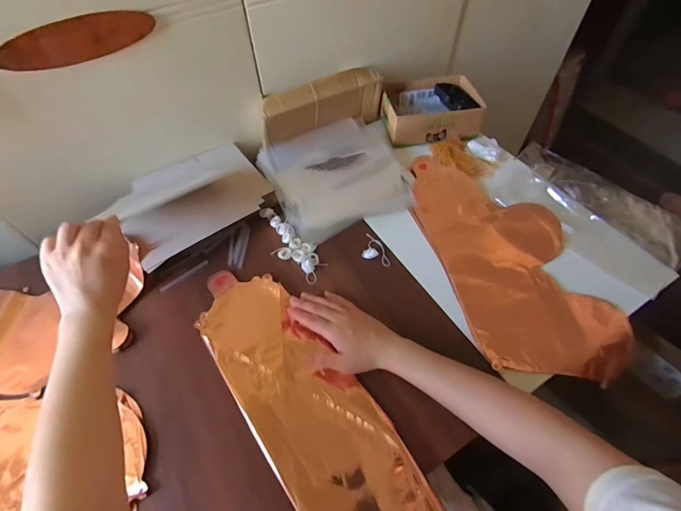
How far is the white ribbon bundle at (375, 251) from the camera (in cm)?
57.7
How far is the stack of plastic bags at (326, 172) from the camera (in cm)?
66.3
